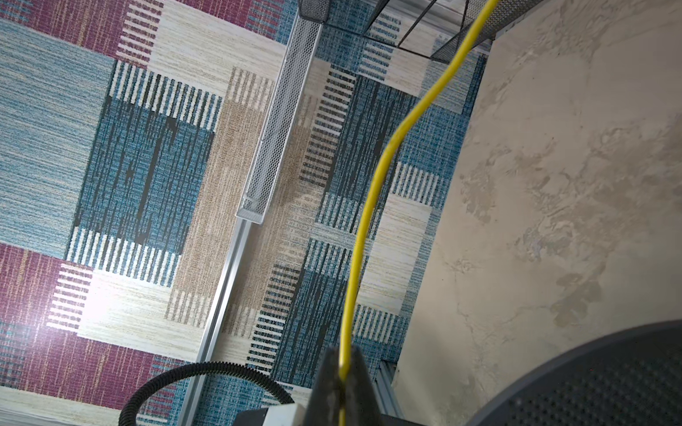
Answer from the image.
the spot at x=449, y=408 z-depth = 0.440 m.
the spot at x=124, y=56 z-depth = 0.573 m.
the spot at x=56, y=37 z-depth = 0.554 m.
